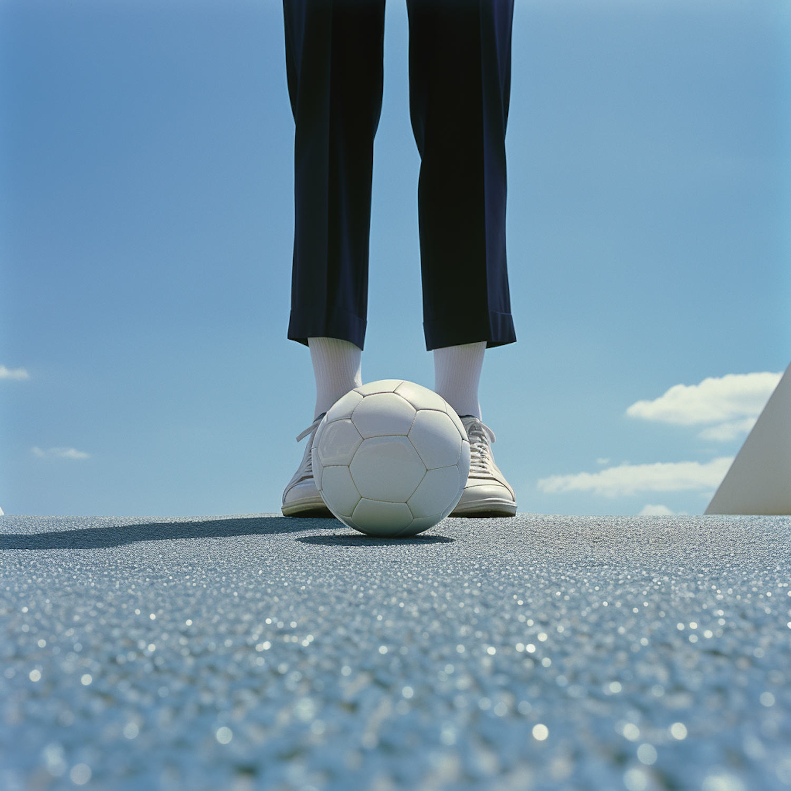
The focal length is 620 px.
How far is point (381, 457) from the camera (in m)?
1.168
